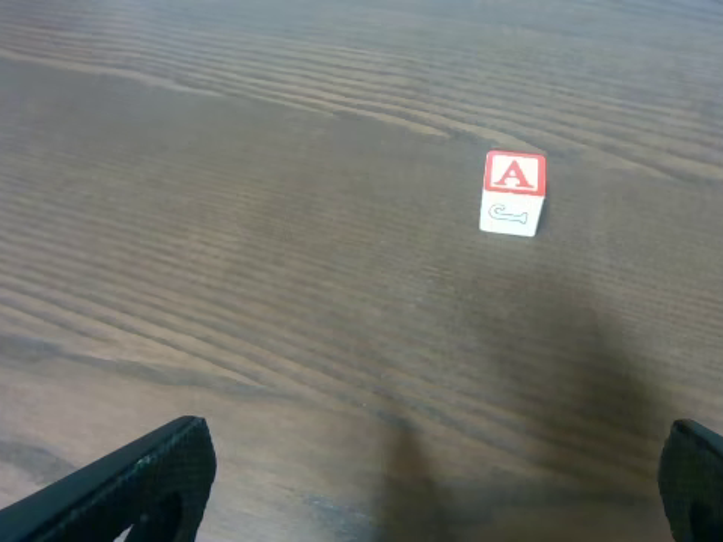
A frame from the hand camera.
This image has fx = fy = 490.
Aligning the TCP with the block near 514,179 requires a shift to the right.
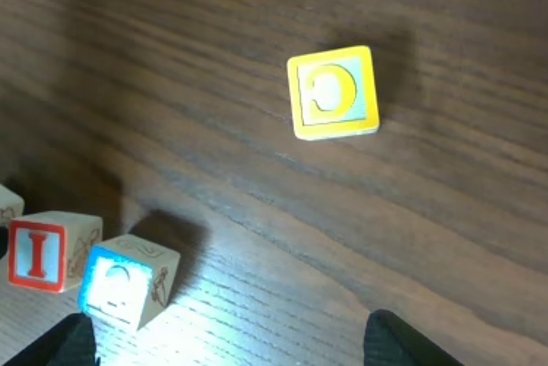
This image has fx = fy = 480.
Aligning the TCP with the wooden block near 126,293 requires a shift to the left.
